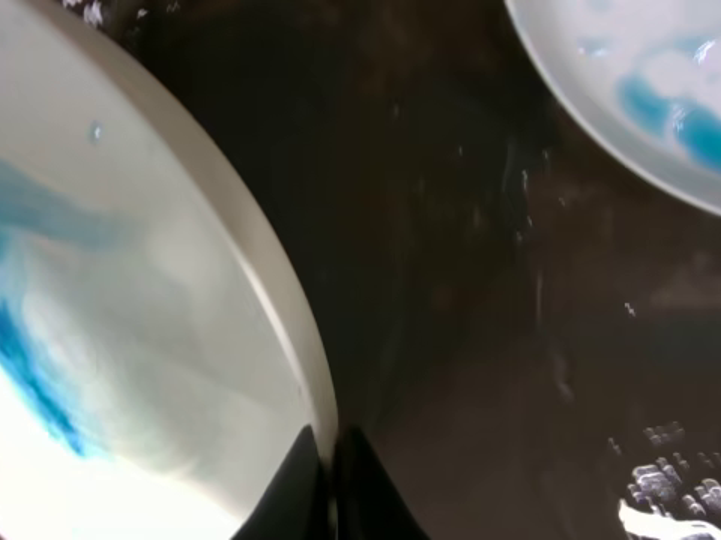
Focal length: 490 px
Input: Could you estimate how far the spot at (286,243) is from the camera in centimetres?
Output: 16.1
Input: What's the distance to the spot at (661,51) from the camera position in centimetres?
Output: 12.8
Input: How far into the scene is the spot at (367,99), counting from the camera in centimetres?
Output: 14.6
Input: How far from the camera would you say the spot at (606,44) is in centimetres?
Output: 13.0
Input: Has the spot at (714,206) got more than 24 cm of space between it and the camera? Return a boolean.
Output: False
